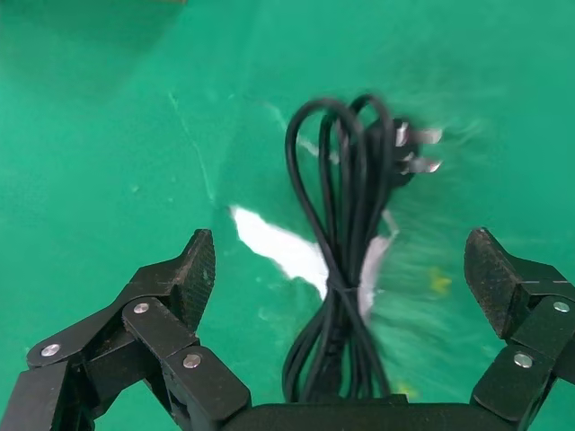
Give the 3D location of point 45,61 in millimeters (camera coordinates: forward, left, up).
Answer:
(302, 178, 114)

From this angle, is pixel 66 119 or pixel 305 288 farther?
pixel 66 119

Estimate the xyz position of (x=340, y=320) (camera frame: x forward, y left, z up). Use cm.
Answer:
(21.9, -3.1, -5.9)

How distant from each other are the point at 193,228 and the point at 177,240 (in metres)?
0.016

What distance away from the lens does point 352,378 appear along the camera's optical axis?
0.722 ft

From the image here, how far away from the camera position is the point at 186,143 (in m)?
0.262

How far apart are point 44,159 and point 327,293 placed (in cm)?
24.4

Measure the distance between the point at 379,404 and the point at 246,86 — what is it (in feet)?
0.686

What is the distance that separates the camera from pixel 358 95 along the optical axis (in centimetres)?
21.6

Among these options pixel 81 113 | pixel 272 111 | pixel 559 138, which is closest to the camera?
pixel 559 138

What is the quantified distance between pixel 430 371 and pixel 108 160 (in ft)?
0.834

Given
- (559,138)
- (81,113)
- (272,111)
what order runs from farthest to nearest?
(81,113), (272,111), (559,138)

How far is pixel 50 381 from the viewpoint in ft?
0.277

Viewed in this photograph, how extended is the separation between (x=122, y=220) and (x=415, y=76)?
0.721 ft

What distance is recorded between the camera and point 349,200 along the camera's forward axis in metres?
0.210

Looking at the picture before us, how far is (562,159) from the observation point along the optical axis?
179 millimetres

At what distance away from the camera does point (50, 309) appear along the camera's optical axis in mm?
331

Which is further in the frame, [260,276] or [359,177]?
[260,276]

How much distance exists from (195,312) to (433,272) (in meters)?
0.128

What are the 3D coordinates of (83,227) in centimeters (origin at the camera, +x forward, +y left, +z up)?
(30.6, 15.4, -0.9)

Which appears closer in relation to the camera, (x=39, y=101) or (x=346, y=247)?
(x=346, y=247)

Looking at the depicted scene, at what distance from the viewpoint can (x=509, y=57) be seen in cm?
18.5

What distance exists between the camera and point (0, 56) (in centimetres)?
31.9
